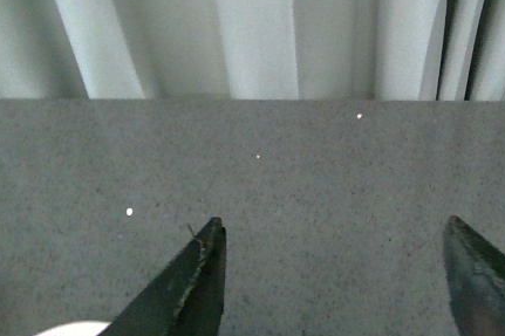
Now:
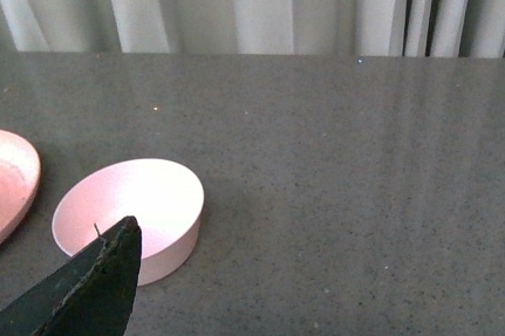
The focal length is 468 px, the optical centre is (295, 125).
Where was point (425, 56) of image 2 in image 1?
[466, 100]
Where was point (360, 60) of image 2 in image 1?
[383, 107]
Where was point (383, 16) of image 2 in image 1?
[413, 55]
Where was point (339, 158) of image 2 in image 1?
[364, 282]
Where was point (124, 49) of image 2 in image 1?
[90, 95]
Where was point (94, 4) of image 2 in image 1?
[50, 40]
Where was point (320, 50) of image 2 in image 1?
[332, 94]
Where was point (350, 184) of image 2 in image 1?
[383, 334]
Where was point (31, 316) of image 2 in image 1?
on the gripper
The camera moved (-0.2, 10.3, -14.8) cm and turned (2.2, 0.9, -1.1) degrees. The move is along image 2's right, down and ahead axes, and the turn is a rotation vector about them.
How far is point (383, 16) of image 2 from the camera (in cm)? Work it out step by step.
Match in image 1: (413, 55)
Lens distortion: small
Corrected for the turn = (413, 55) rotated by (-2.2, -0.9, 1.1) degrees = (406, 76)
Disparity in y = 76 - 16 = 60 px
Pixels from centre = 76 - 125 = -49 px
Depth = (focal length * move down - pixels from centre * move ahead) / disparity = (468 * 10.3 - (-49) * (-14.8)) / 60 = (4820.4 - 725.2) / 60 = 4095.2 / 60 = 68.3 cm
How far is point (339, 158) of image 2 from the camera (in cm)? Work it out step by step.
Match in image 1: (364, 282)
Lens distortion: small
Corrected for the turn = (364, 282) rotated by (-2.2, -0.9, 1.1) degrees = (354, 303)
Disparity in y = 303 - 158 = 145 px
Pixels from centre = 303 - 125 = 178 px
Depth = (focal length * move down - pixels from centre * move ahead) / disparity = (468 * 10.3 - 178 * (-14.8)) / 145 = (4820.4 - (-2634.4)) / 145 = 7454.8 / 145 = 51.4 cm
